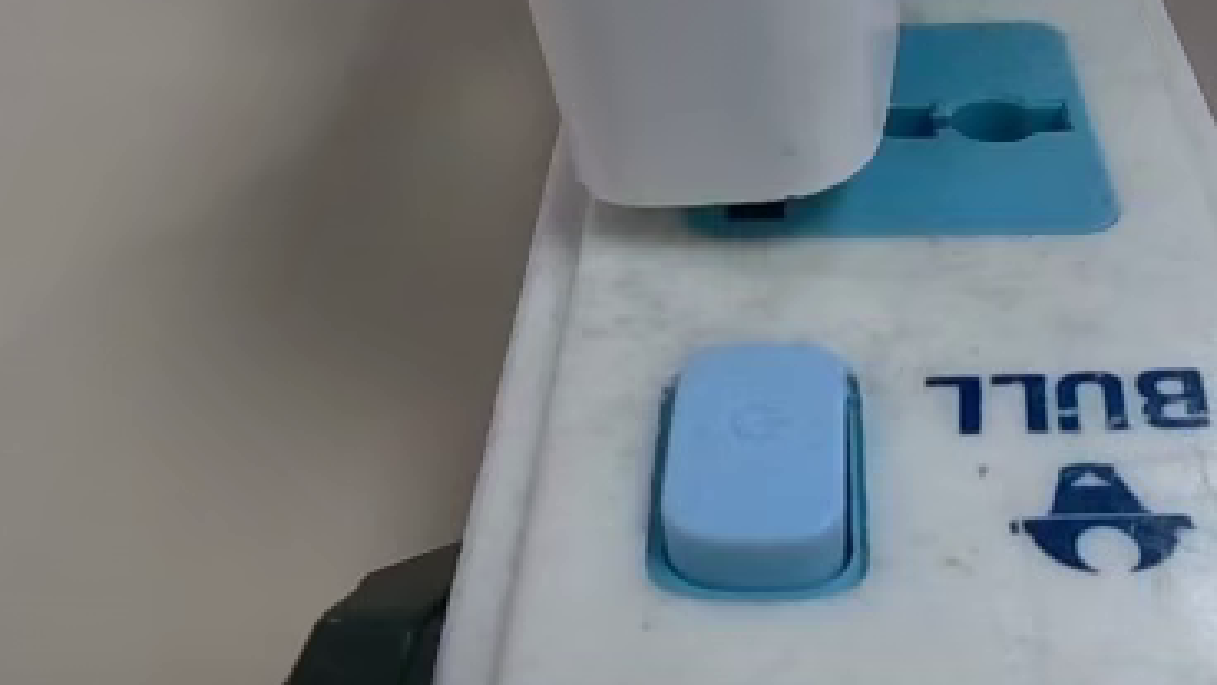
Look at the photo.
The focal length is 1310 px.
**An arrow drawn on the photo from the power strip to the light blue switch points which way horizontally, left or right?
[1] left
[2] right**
[1] left

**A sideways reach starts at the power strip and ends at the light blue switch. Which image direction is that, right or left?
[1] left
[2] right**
[1] left

